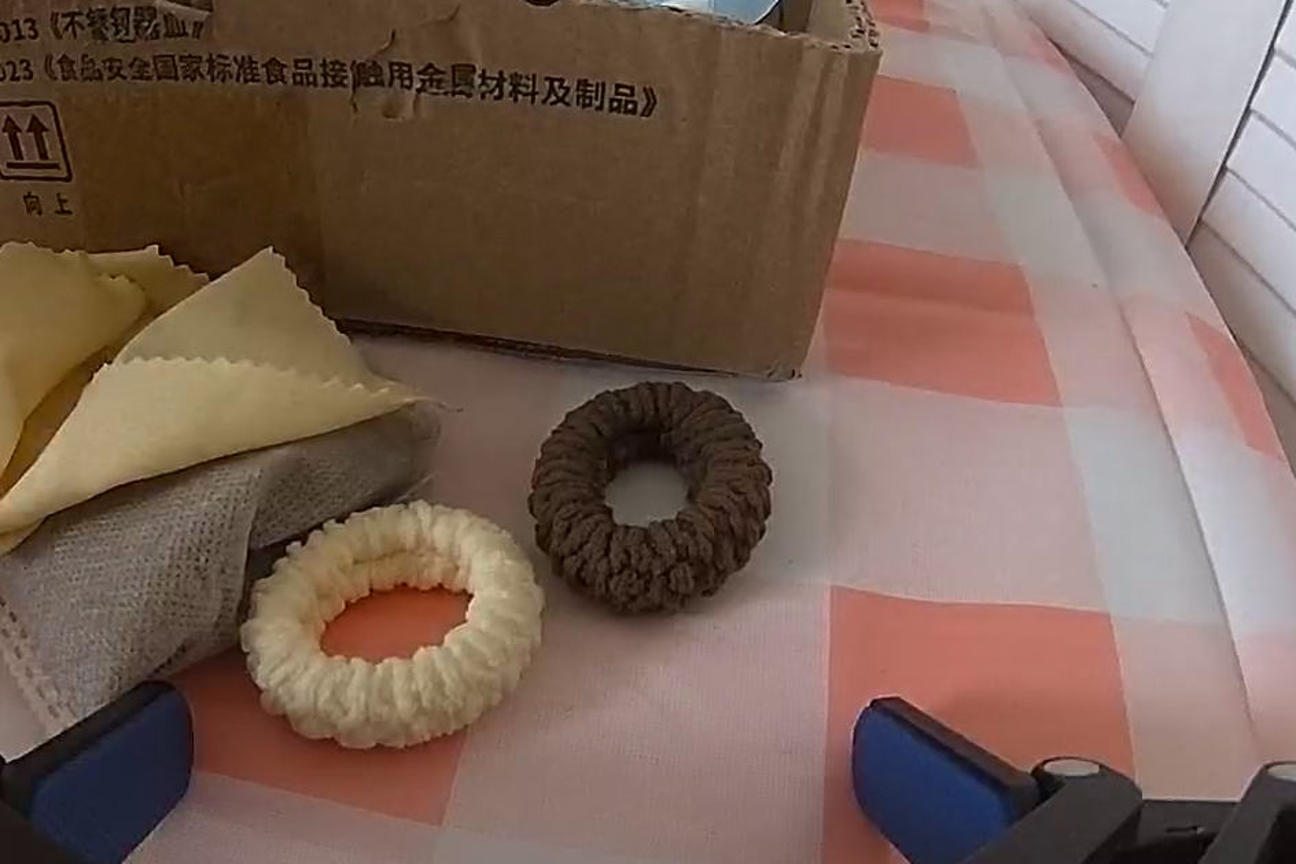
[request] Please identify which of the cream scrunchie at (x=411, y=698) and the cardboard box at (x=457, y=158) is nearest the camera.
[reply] cream scrunchie
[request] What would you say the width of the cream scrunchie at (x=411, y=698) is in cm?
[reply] 4.7
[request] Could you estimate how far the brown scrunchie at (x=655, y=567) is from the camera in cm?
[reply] 16.4
